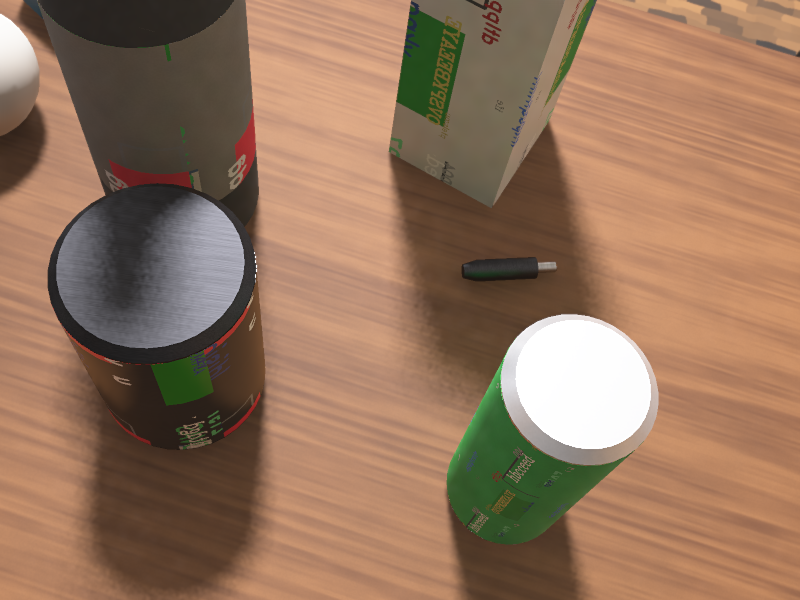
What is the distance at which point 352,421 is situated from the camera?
42.6 centimetres

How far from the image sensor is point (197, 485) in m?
0.406

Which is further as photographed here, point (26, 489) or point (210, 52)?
point (26, 489)

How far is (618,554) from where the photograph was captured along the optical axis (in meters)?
0.411

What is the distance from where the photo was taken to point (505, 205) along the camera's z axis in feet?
1.599

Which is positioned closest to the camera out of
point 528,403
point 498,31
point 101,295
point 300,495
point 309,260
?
point 528,403

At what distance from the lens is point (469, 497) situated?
0.377m

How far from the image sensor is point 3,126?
1.469ft

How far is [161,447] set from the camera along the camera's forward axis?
407 millimetres

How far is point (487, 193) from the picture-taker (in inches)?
18.74

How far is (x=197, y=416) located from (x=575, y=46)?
252 mm

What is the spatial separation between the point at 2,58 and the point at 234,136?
0.127 m

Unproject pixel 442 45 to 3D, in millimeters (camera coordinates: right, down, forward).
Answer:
(19, -113, 406)

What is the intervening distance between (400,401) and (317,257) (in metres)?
0.086

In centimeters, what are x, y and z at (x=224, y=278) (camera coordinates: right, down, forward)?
(-6.3, -0.8, 33.0)

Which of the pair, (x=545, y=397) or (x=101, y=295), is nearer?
(x=545, y=397)

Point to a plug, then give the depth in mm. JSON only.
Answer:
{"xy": [506, 269], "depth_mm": 458}

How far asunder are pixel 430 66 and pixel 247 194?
108 mm
